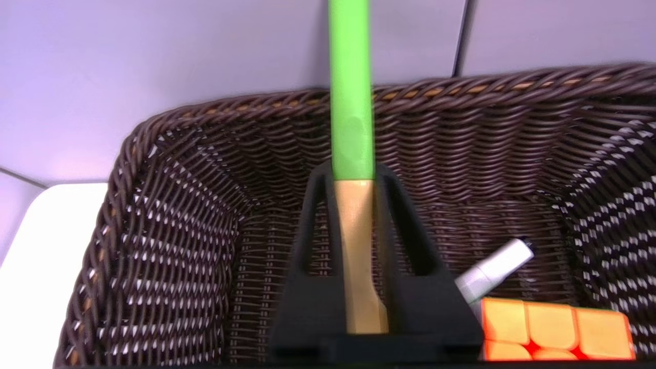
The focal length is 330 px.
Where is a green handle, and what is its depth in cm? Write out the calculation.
Pixel: (351, 114)
Opposite edges: (330, 90), (370, 88)
Apparent size = sqrt((370 - 330)**2 + (90 - 88)**2) = 40 px
Actual size ~ 1.4 cm
Distance = focal length * actual size / apparent size = 330 * 1.4 / 40 = 11.5 cm
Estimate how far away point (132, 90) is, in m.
0.207
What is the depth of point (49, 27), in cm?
16.9
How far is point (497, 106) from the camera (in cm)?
16.8
